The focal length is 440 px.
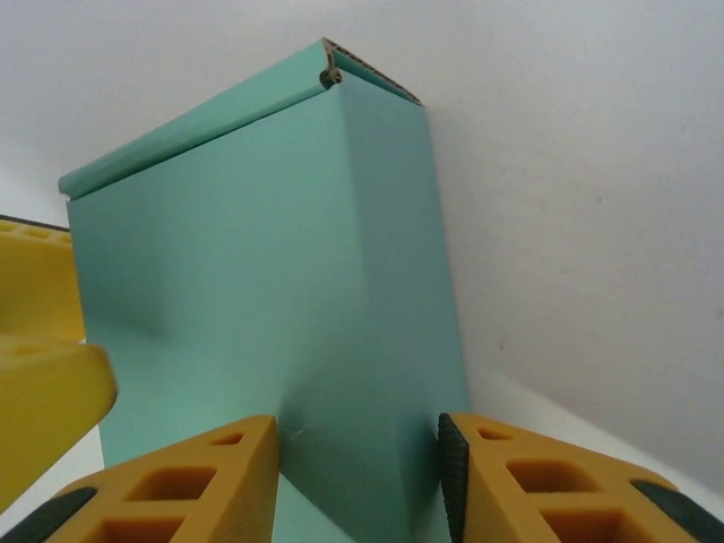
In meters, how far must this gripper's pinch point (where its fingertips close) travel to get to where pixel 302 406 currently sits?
0.020

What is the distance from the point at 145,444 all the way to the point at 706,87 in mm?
145

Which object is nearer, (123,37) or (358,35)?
(358,35)

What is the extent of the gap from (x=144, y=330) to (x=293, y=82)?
0.069m

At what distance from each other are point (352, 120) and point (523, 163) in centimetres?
4.4

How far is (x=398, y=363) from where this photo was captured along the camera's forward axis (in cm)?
7.8

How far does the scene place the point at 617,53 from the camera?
0.085 meters

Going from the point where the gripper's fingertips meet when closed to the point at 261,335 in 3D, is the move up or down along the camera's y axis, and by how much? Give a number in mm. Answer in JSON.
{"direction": "up", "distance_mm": 23}

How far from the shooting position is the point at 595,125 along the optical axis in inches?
3.47

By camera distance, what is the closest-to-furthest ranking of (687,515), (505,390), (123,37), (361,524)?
1. (687,515)
2. (361,524)
3. (505,390)
4. (123,37)

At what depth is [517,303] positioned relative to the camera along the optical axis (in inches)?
3.89

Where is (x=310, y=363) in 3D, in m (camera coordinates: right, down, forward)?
(-0.010, 0.017, 0.080)

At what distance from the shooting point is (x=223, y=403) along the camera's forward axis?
0.093 metres

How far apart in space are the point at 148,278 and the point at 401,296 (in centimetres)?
6.0

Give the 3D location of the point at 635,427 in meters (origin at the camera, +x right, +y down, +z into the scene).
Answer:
(0.055, 0.032, 0.089)

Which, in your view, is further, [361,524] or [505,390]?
[505,390]

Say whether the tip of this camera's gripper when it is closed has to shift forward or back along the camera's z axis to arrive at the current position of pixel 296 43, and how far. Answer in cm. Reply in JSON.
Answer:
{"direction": "forward", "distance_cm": 3.0}

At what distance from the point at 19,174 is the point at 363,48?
19.7cm

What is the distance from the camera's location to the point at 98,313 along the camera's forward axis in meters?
0.116

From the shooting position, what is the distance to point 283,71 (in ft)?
0.237

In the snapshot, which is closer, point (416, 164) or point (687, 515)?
point (687, 515)

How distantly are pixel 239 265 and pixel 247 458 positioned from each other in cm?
3.5

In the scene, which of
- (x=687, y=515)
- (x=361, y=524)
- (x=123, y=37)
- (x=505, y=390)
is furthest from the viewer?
(x=123, y=37)

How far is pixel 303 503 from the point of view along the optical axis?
0.084m

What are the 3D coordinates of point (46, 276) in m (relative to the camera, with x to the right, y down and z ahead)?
(-0.096, 0.002, 0.132)

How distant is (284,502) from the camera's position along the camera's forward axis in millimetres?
87

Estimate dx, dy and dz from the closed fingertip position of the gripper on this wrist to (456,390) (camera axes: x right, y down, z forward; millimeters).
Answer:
(20, -8, 8)
